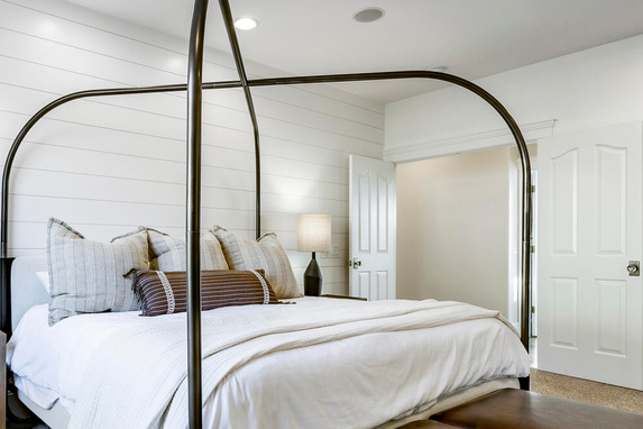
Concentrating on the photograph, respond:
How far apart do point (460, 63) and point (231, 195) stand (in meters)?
2.37

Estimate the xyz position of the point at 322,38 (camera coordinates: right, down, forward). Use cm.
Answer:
(-3, -137, 405)

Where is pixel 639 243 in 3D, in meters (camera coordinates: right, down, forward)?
(2.31, 0.24, 4.16)

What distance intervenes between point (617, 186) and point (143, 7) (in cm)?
378

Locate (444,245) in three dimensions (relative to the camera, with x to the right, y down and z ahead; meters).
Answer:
(1.51, 0.42, 6.66)

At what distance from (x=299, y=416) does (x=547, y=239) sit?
3.71 meters

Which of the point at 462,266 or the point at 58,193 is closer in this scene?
the point at 58,193

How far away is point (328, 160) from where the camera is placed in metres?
5.09

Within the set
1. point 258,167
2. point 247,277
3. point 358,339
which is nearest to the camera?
point 358,339

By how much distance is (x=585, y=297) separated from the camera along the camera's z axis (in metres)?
4.39

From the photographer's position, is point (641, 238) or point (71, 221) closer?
point (71, 221)

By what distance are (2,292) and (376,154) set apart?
4090 mm

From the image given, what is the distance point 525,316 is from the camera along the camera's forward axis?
2.80m

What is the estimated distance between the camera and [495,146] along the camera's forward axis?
502 centimetres

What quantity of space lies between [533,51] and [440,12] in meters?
1.23

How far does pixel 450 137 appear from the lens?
17.3 ft

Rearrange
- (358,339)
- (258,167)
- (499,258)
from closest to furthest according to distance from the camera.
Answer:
(358,339) < (258,167) < (499,258)

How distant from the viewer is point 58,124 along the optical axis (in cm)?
303

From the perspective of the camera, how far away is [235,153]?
4162 mm

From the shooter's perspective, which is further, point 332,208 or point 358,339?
point 332,208

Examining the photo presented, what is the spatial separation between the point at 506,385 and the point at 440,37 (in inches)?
107

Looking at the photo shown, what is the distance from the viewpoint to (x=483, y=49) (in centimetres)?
449

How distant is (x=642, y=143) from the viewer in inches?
165
